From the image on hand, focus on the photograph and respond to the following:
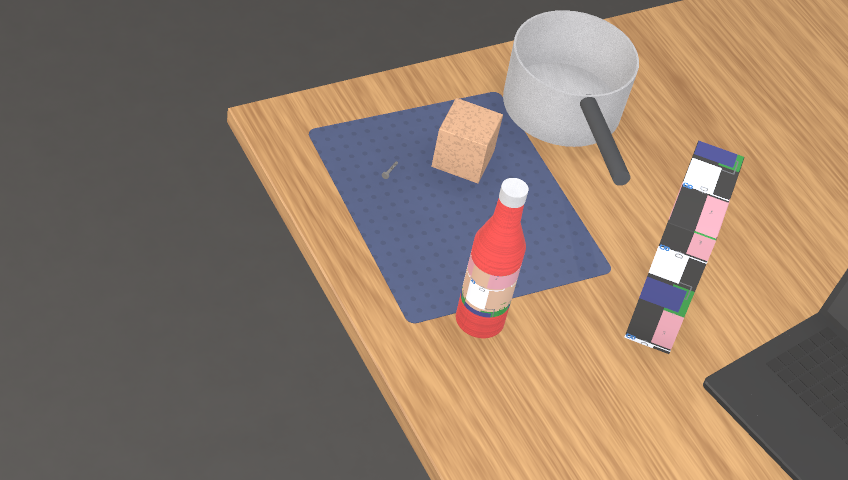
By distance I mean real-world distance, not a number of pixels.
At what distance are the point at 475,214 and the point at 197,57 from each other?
156.2cm

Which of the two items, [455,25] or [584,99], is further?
[455,25]

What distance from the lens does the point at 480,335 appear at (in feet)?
6.36

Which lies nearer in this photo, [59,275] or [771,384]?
[771,384]

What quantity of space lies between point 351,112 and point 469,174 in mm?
188

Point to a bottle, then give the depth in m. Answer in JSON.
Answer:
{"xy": [494, 265], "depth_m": 1.844}

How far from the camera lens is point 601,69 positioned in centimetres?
226.7

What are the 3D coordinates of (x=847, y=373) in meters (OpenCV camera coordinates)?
(0.513, 0.162, 1.971)

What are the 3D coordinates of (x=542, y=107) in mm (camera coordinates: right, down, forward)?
(156, -174, 2143)

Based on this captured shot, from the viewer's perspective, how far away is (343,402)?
2944 mm

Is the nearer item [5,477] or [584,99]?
[584,99]

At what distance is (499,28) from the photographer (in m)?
3.70

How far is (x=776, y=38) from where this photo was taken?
2400mm

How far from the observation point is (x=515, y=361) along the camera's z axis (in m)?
1.93

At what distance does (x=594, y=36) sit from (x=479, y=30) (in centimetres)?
145.8

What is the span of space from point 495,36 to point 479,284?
6.149 ft

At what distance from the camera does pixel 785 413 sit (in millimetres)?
1918

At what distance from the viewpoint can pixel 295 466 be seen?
283.9 centimetres
